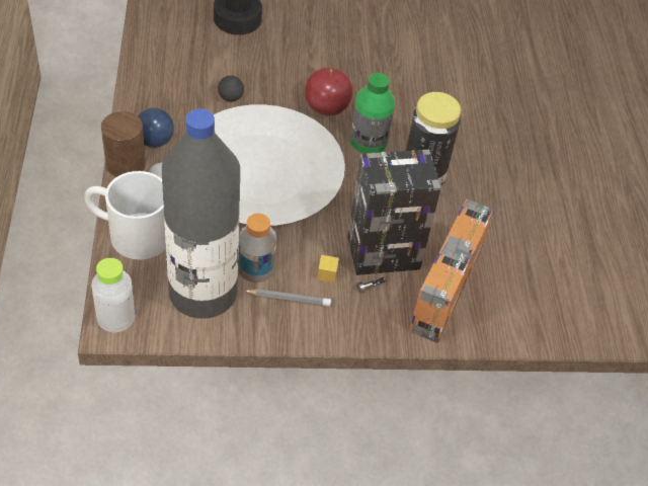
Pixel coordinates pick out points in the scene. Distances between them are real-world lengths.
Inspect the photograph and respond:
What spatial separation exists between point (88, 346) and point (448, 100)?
22.56 inches

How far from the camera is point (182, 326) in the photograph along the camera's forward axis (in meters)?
1.30

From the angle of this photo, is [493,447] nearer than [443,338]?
No

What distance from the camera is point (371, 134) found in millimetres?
1480

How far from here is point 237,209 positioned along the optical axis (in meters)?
1.19

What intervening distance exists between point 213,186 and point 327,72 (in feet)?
1.50

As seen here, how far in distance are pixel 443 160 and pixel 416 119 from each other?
3.01 inches

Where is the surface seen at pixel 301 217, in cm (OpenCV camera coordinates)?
(-3.1, -3.5, 140.4)

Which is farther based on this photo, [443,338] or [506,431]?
[506,431]

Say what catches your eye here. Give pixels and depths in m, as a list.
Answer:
- plate [280,161]: 1.484 m
- jar [435,129]: 1.376 m
- mug [133,201]: 1.381 m
- box [393,211]: 1.275 m

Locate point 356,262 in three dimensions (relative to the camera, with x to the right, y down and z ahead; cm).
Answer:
(4.4, 2.6, 135.8)

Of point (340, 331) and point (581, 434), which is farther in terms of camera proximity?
point (581, 434)

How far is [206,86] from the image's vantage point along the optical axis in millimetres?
1574

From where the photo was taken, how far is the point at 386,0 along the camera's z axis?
1745 millimetres

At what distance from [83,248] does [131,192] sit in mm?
843

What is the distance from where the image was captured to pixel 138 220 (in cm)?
129.5

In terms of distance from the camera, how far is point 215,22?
166.0 cm

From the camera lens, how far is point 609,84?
1658mm
